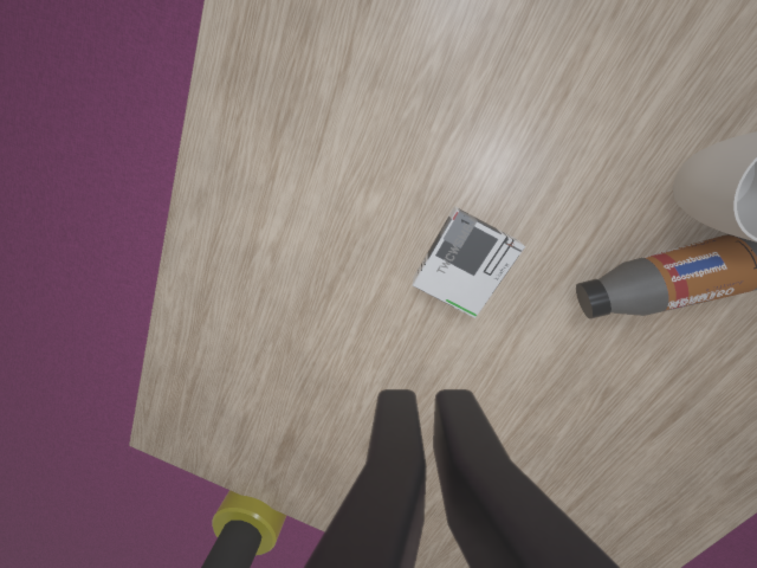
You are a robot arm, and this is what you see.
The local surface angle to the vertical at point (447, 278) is 90 deg.
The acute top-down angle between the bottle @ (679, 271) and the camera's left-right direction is 20 deg.
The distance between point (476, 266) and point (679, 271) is 13.8 cm.
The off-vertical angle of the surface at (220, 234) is 90 deg.
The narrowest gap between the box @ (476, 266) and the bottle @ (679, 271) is 5.5 cm.
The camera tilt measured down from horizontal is 68 deg.
